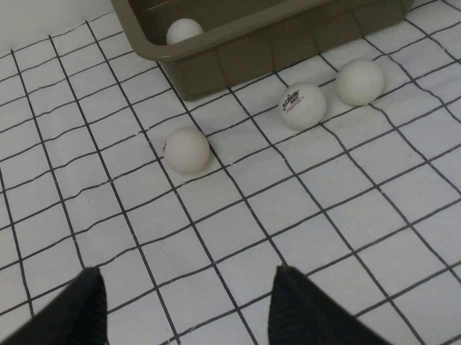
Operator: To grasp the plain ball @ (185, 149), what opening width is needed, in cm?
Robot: ~3.9 centimetres
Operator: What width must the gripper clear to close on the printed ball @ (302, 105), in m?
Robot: ~0.039 metres
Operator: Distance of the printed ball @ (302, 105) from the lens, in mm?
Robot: ~379 millimetres
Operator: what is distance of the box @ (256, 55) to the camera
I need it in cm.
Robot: ~41.4 centimetres
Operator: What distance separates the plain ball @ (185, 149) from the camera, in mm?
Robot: ~376 millimetres
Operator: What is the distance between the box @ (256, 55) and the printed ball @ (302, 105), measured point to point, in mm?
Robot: ~71 millimetres
